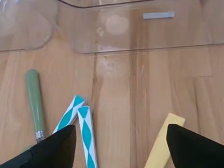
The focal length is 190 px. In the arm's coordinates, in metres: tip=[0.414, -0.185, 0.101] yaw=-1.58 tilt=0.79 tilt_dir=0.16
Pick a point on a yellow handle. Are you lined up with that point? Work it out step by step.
Yellow handle: at (156, 162)
Spot straight below the gripper: (129, 160)
Error right in the image ≈ 0.027 m
Error up in the image ≈ -0.004 m
Image right, in the arm's axes = (cos(yaw), sin(yaw)) = (cos(-1.58), sin(-1.58)) = (-0.009, -1.000)
Image up, in the arm's axes = (-sin(yaw), cos(yaw)) = (1.000, -0.009)
Move = error right · image right + error up · image up = 0.027 · (-0.009, -1.000) + (-0.004) · (1.000, -0.009) = (-0.004, -0.027) m
New position = tip + move = (0.414, -0.185) + (-0.004, -0.027) = (0.410, -0.212) m
Distance to move = √((-0.004)² + (-0.027)²) = 0.027 m
Lined up (within 0.02 m)? 0.027 ≥ 0.02, so no
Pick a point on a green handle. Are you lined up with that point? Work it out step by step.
Green handle: at (34, 103)
Spot straight below the gripper: (129, 160)
Error right in the image ≈ -0.119 m
Error up in the image ≈ 0.074 m
Image right, in the arm's axes = (cos(yaw), sin(yaw)) = (cos(-1.58), sin(-1.58)) = (-0.009, -1.000)
Image up, in the arm's axes = (-sin(yaw), cos(yaw)) = (1.000, -0.009)
Move = error right · image right + error up · image up = -0.119 · (-0.009, -1.000) + 0.074 · (1.000, -0.009) = (0.075, 0.118) m
New position = tip + move = (0.414, -0.185) + (0.075, 0.118) = (0.489, -0.067) m
Distance to move = √(0.075² + 0.118²) = 0.140 m
Lined up (within 0.02 m)? 0.140 ≥ 0.02, so no
